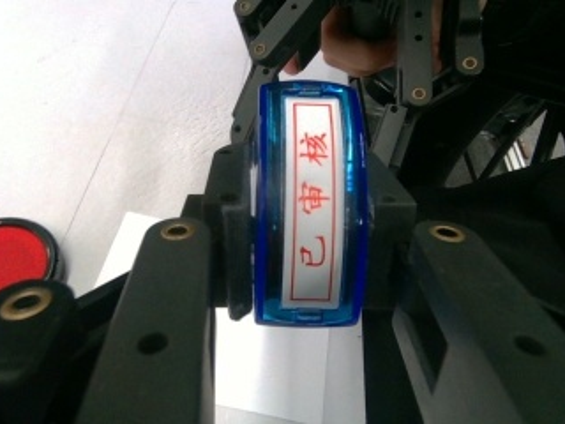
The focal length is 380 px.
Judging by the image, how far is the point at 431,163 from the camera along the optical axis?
1.564ft

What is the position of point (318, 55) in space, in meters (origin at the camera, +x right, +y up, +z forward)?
(0.038, 0.165, 0.407)

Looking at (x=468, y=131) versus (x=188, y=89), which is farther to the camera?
(x=468, y=131)

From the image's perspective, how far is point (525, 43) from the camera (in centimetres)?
32.3

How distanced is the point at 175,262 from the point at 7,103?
1.023 feet

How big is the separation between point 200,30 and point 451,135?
0.296 metres

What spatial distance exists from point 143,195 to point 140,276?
0.721ft

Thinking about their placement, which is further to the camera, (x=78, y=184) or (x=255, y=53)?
(x=78, y=184)

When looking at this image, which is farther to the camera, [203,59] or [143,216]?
[203,59]

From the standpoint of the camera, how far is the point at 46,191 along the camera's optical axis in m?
0.256

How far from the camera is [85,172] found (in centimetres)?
27.1

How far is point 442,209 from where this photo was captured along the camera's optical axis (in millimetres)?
341

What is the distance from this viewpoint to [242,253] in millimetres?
86

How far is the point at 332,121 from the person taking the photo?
91mm

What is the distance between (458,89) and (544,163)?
27.1cm

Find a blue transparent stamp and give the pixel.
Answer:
(311, 204)

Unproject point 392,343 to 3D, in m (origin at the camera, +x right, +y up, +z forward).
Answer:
(0.070, -0.084, 0.248)

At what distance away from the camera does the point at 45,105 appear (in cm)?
29.8
